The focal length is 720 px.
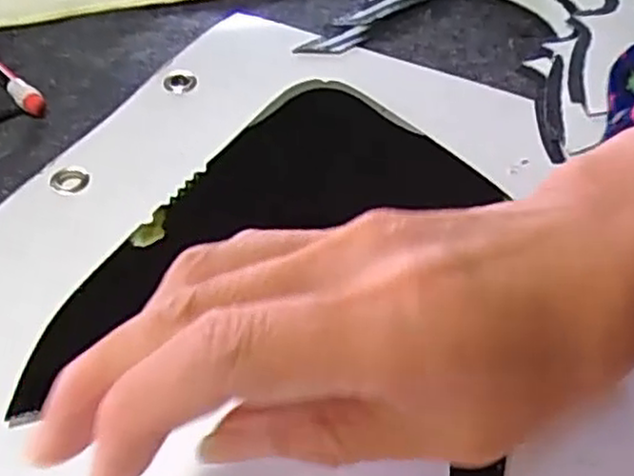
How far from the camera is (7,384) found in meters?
0.247

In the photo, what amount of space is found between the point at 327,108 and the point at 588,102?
12.6cm

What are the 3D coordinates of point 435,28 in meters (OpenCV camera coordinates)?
(0.067, -0.118, 0.400)

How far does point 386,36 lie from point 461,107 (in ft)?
0.236

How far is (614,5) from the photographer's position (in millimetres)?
400

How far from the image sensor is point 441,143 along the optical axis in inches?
12.77

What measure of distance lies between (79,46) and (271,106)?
5.18 inches

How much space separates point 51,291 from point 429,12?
0.260 m

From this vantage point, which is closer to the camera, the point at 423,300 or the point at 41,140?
the point at 423,300

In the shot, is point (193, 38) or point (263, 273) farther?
point (193, 38)

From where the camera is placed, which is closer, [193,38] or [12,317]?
[12,317]

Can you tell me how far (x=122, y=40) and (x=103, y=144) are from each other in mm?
91

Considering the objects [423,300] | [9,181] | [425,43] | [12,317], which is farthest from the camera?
[425,43]

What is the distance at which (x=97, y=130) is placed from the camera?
13.38 inches

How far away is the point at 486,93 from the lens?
1.166ft

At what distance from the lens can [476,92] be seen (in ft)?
1.173

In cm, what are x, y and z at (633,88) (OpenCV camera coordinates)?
(11.1, -5.3, 24.9)

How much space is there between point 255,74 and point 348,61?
0.163 ft

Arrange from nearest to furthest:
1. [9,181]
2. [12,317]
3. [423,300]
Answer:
[423,300] → [12,317] → [9,181]

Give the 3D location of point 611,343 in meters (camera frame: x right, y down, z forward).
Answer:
(0.069, 0.025, 0.169)

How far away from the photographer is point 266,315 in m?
0.145

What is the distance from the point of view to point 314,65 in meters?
0.374

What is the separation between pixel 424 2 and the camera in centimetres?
41.4
